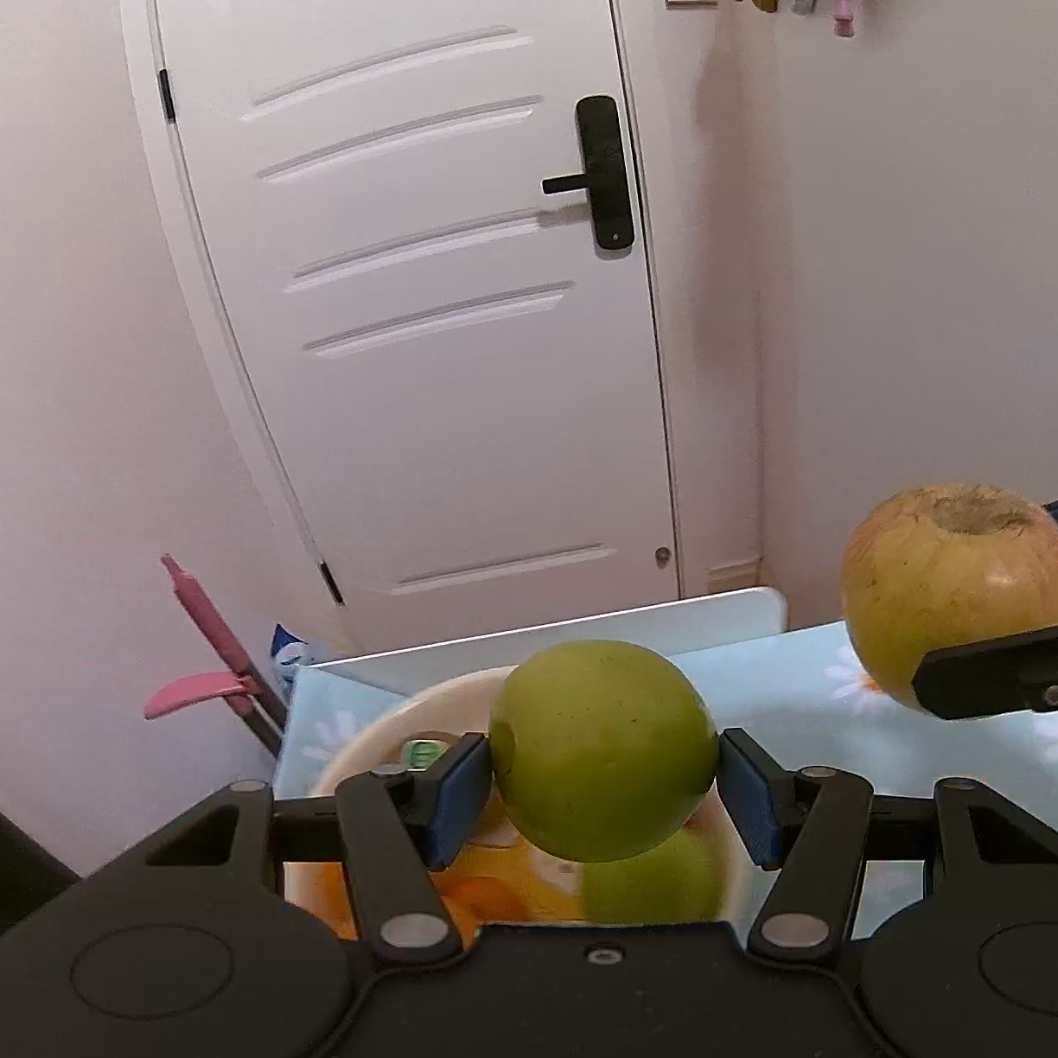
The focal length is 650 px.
How wide is the green apple at column 602, row 739 from the gripper's point of view? -> approx. 0.049 m
